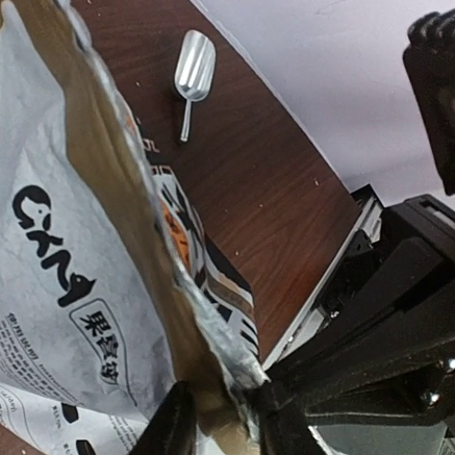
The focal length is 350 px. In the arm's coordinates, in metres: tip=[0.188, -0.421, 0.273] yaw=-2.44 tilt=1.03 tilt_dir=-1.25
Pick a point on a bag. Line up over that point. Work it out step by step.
Bag: pixel (84, 288)
Going straight down, the gripper lands at: (224, 397)
Gap right in the image ~ -0.042 m
Gap up in the image ~ 0.030 m
Image right, in the arm's axes = (cos(yaw), sin(yaw)) = (cos(-2.44), sin(-2.44)) = (-0.764, -0.645)
Image up, in the arm's axes = (-sin(yaw), cos(yaw)) = (0.645, -0.764)
Move = gap right * image right + gap up * image up = -0.042 * (-0.764, -0.645) + 0.030 * (0.645, -0.764) = (0.051, 0.004) m
Goal = tip + move = (0.188, -0.421) + (0.051, 0.004) = (0.239, -0.417) m
Distance to move = sqrt(0.051**2 + 0.004**2) = 0.051 m
Lined up already (within 0.02 m)? 0.051 >= 0.02, so no
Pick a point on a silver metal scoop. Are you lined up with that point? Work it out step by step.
Silver metal scoop: pixel (196, 67)
Going straight down, the gripper lands at: (224, 397)
Gap right in the image ~ 0.064 m (measured parallel to the ground, though from here the point appears left of the landing spot)
Gap up in the image ~ 0.399 m
Image right, in the arm's axes = (cos(yaw), sin(yaw)) = (cos(-2.44), sin(-2.44)) = (-0.764, -0.645)
Image up, in the arm's axes = (-sin(yaw), cos(yaw)) = (0.645, -0.764)
Move = gap right * image right + gap up * image up = 0.064 * (-0.764, -0.645) + 0.399 * (0.645, -0.764) = (0.208, -0.346) m
Goal = tip + move = (0.188, -0.421) + (0.208, -0.346) = (0.396, -0.767) m
Distance to move = sqrt(0.208**2 + (-0.346)**2) = 0.404 m
Lined up (within 0.02 m)? 0.404 >= 0.02, so no
